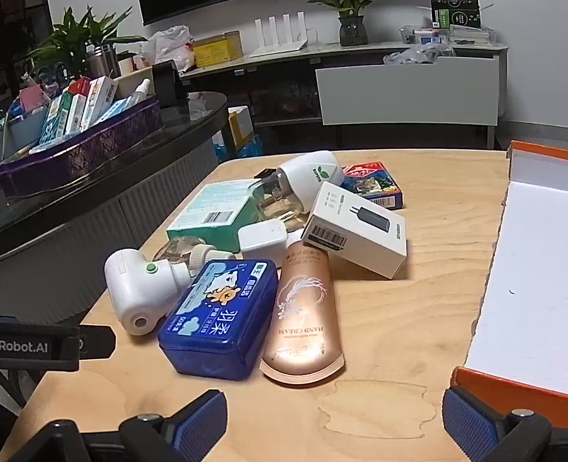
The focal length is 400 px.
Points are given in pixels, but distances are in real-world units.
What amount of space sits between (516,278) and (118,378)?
303 millimetres

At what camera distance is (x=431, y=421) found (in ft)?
0.604

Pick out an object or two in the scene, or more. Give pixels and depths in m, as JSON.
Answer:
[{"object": "wooden table", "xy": [385, 421], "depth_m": 0.191}, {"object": "blue tissue tin", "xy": [219, 317], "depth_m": 0.242}, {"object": "hand cream tube", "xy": [303, 316], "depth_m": 0.249}, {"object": "white charger box", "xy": [358, 232], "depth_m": 0.279}, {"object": "white plug-in vaporizer", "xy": [137, 286], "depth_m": 0.277}, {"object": "mint-green carton", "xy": [210, 213], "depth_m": 0.377}]

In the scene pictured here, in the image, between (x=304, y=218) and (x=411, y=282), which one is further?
(x=304, y=218)

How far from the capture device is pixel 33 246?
51.6 centimetres

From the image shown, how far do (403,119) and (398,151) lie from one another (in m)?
0.839

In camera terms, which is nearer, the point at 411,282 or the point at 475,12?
the point at 411,282

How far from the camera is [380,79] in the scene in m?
1.228

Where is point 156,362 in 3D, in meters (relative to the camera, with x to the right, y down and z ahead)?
(-0.092, 0.089, 0.266)

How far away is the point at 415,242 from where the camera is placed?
331 millimetres

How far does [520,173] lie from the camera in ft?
1.271

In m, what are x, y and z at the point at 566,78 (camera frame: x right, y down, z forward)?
(1.160, -0.719, 1.330)

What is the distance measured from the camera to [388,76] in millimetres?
1214

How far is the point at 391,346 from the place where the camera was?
238mm

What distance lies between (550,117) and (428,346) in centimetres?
174.2

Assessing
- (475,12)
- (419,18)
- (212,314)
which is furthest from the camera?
(419,18)

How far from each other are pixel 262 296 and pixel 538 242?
0.773 ft

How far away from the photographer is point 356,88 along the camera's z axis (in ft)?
4.166
